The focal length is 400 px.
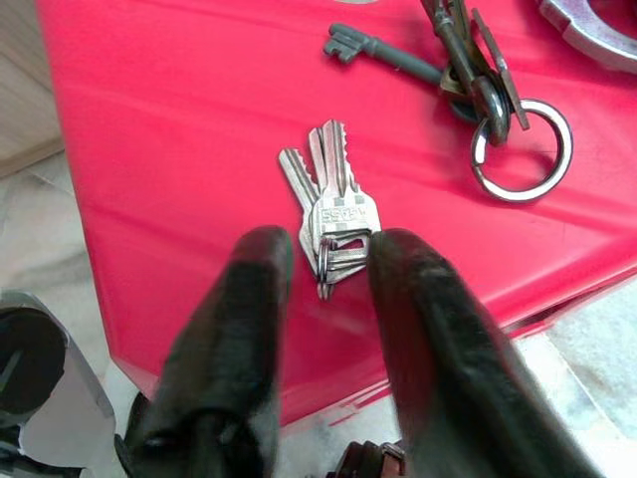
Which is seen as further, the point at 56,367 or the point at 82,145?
the point at 56,367

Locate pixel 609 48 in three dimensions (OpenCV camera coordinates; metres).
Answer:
(0.077, -0.048, 0.103)

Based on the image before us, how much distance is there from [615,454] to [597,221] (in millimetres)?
484

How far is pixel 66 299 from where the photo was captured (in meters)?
0.63

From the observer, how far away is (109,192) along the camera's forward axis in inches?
5.40

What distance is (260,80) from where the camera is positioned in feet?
0.46

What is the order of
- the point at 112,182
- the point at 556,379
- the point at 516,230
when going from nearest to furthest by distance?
the point at 516,230 < the point at 112,182 < the point at 556,379

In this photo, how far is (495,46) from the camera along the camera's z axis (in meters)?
0.11

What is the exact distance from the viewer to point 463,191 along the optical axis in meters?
0.12

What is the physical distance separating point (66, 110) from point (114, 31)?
0.121 feet

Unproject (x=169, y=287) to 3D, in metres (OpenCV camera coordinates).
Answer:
(-0.045, 0.017, 0.124)

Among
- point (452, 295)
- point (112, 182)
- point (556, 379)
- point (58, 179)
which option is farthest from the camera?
point (58, 179)

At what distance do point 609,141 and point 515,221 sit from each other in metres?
0.04

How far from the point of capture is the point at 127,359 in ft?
0.40

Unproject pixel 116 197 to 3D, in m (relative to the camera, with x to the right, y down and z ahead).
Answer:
(-0.067, -0.012, 0.136)

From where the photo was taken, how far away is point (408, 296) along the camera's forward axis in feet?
0.23

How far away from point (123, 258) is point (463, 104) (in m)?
0.12

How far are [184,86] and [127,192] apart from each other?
0.144 feet

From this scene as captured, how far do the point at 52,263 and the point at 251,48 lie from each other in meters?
0.67

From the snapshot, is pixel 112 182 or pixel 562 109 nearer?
pixel 562 109

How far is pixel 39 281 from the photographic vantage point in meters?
0.66

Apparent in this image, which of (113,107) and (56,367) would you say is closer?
(113,107)

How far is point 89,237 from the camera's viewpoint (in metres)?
0.14
